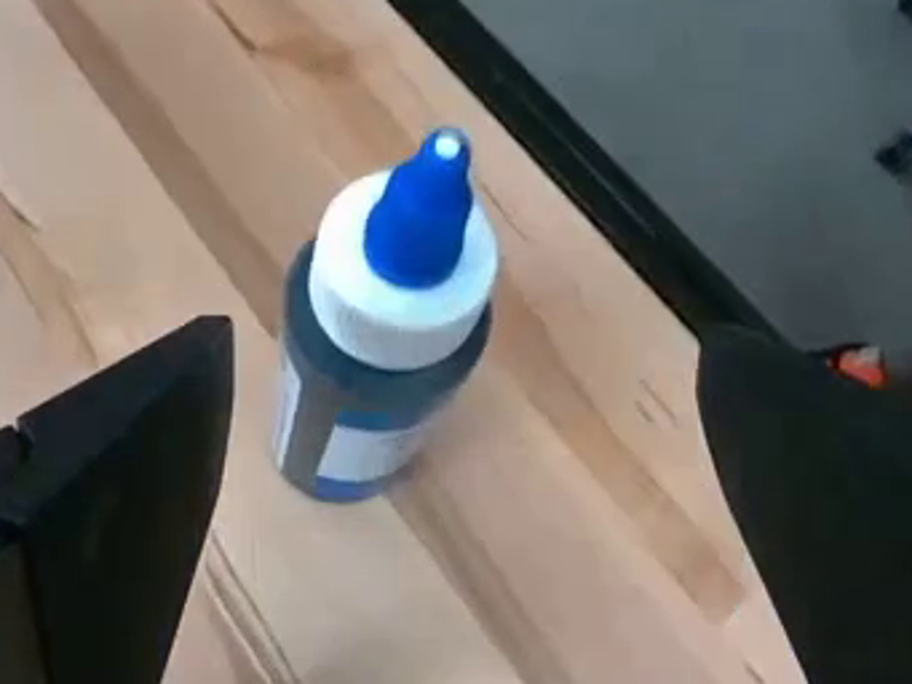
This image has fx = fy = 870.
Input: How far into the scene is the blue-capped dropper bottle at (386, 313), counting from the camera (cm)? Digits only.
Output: 12.4
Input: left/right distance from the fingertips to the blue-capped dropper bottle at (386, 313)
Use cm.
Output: left by 1.3
